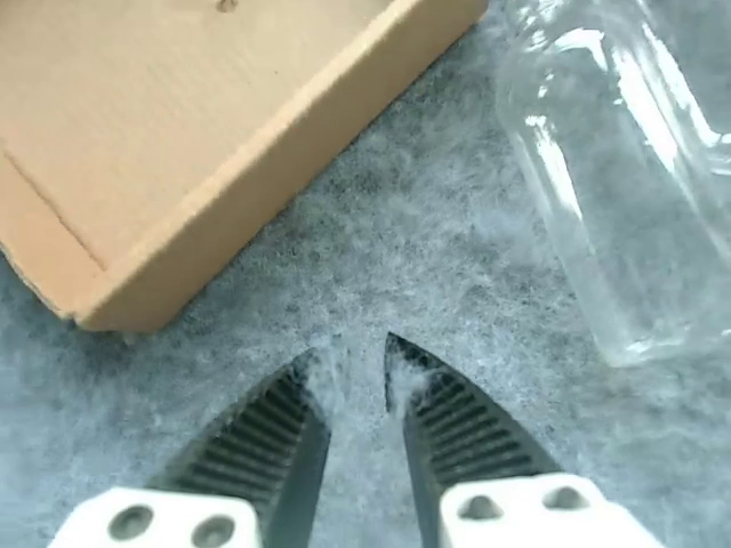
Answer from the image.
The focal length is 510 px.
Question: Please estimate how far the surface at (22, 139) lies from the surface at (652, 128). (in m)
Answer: Around 0.206 meters.

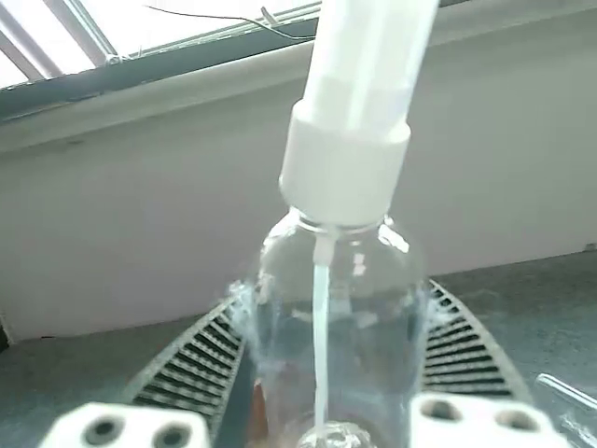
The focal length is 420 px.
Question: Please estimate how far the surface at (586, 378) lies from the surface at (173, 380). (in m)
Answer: Around 0.305 meters.

